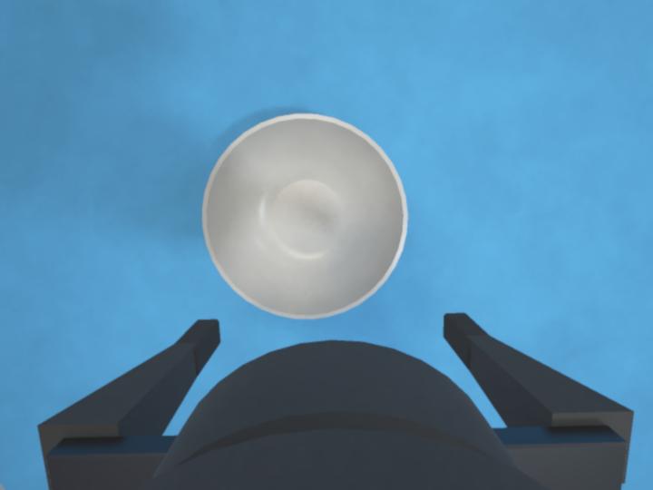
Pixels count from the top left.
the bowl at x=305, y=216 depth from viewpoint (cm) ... 28
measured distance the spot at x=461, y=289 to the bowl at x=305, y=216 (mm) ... 144
